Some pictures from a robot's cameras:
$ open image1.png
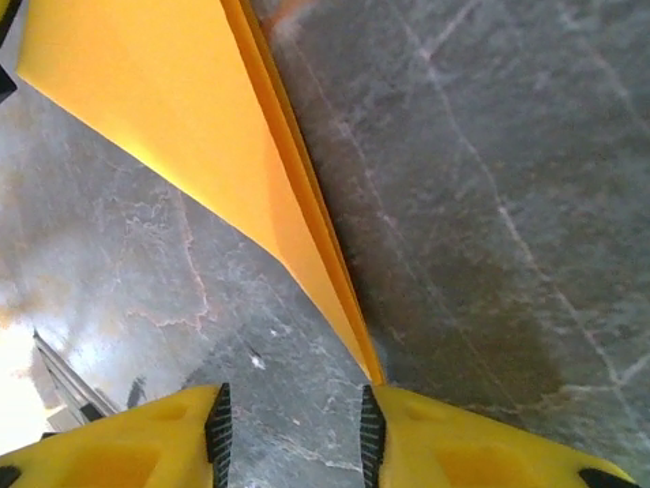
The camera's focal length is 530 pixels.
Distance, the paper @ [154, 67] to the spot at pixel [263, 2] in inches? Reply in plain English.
Measured in 3D, the distance from the paper @ [154, 67] to the spot at pixel [263, 2] is 1.3 inches.

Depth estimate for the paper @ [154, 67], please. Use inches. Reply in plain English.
The distance between the camera and the paper @ [154, 67] comes out to 4.0 inches.

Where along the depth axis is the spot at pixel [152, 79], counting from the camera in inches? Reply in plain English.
The estimated depth of the spot at pixel [152, 79] from the camera is 4.2 inches.

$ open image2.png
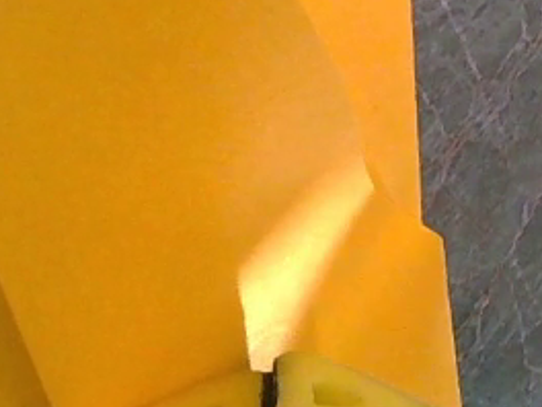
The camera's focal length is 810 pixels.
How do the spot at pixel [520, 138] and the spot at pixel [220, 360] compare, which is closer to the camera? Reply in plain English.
In the comparison between the spot at pixel [520, 138] and the spot at pixel [220, 360], the closer to the camera is the spot at pixel [220, 360].

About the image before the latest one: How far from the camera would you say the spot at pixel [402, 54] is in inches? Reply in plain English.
The z-distance from the camera to the spot at pixel [402, 54] is 2.6 inches.

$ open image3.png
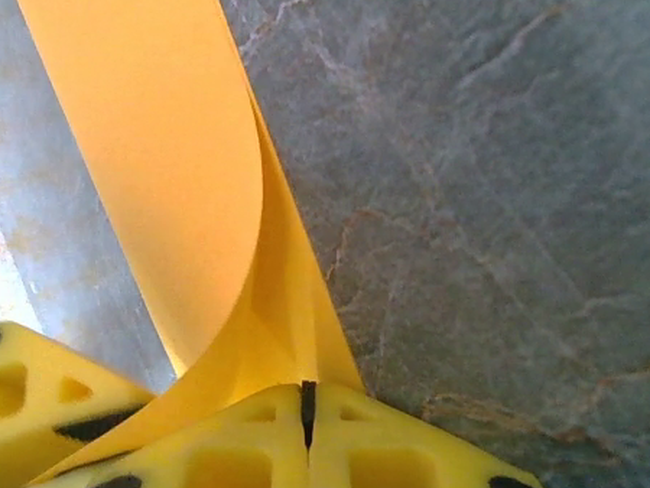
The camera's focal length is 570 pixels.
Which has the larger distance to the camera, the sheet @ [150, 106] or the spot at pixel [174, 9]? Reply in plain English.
From the camera's viewpoint, the farther of the sheet @ [150, 106] and the spot at pixel [174, 9] is the sheet @ [150, 106].

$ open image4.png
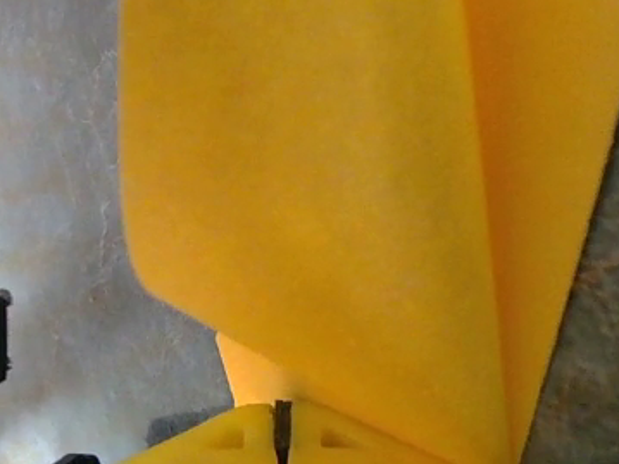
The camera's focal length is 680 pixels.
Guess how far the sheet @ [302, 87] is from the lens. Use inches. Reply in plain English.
The sheet @ [302, 87] has a depth from the camera of 2.8 inches.

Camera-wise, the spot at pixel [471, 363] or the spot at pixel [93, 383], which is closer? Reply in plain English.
Measured from the camera, the closer of the spot at pixel [471, 363] and the spot at pixel [93, 383] is the spot at pixel [471, 363].

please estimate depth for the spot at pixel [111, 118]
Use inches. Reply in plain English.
The depth of the spot at pixel [111, 118] is 5.7 inches.

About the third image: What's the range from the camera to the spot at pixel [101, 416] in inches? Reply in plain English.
From where the picture was taken, the spot at pixel [101, 416] is about 3.8 inches away.

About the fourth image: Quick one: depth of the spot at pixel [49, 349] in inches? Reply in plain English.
Seen from the camera, the spot at pixel [49, 349] lies at a depth of 10.3 inches.

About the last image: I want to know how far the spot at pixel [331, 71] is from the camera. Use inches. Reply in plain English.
The distance between the camera and the spot at pixel [331, 71] comes out to 2.7 inches.

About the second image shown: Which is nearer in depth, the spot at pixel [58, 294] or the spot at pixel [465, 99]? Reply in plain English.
For the spot at pixel [58, 294] versus the spot at pixel [465, 99], closer to the camera is the spot at pixel [58, 294].

